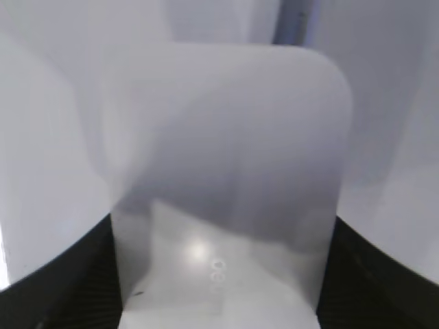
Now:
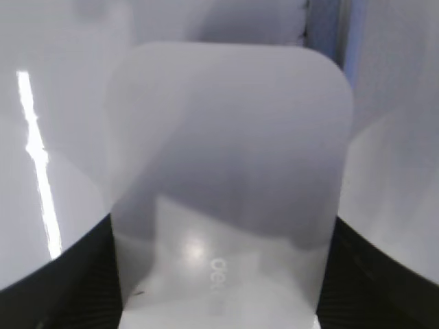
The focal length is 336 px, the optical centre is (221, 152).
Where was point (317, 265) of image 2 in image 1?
moved
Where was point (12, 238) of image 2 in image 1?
[8, 159]
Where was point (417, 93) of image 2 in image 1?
[359, 52]
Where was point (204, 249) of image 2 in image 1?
moved
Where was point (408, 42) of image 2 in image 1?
[355, 11]
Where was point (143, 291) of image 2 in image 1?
moved
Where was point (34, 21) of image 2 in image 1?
out of view
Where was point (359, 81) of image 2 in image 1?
[318, 39]
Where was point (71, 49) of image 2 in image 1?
out of view
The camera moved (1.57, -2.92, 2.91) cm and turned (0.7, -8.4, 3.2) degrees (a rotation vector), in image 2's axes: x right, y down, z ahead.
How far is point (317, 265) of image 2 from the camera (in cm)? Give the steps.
In image 1: it moved, so can't triangulate
Depth ≈ 9.7 cm
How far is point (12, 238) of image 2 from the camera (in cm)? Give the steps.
In image 1: (8, 159)
Lens distortion: small
With the camera's turn undone = (8, 159) rotated by (-0.7, 8.4, -3.2) degrees = (72, 172)
Disparity in y = 172 - 238 = -66 px
Pixels from centre = 172 - 152 = 20 px
Depth = (focal length · move down - pixels from centre · move ahead) / disparity = (336 · (-2.92) - 20 · 2.91) / (-66) = (-981.12 - 58.2) / (-66) = -1039.32 / (-66) = 15.7 cm
